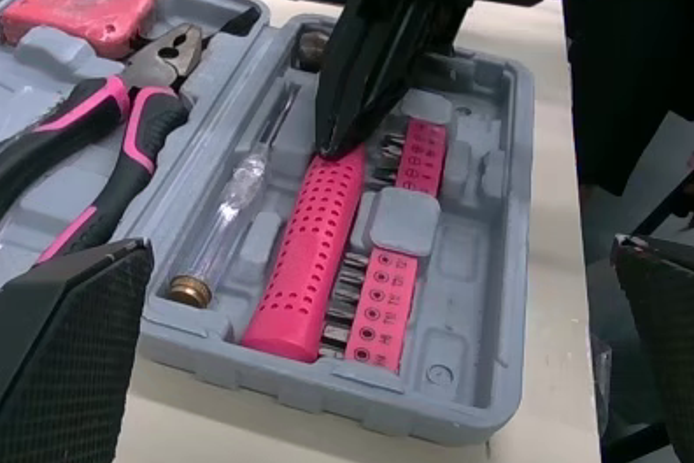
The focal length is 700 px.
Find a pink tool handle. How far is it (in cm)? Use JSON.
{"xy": [284, 328], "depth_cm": 20.4}
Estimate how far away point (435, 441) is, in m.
0.204
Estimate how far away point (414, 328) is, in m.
0.223
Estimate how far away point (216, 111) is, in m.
0.281
